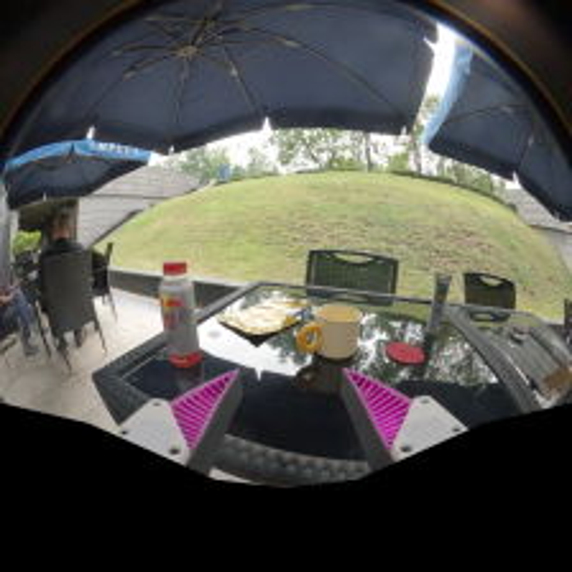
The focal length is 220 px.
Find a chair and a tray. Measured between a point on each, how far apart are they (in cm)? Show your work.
Chair: pixel (353, 271), depth ≈ 109.6 cm
Tray: pixel (264, 317), depth ≈ 55.8 cm
Gap across the image ≈ 42.3 cm
Depth gap = 109.6 − 55.8 = 53.8 cm
Total distance = √(gap across the image² + depth gap²) = √(42.3² + 53.8²) = 68.4 cm
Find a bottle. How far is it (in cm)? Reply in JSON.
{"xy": [177, 300], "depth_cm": 30.5}
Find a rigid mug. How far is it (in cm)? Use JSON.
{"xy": [335, 330], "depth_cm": 37.6}
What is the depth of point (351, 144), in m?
4.174
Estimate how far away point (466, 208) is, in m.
3.561
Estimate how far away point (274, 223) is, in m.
4.017
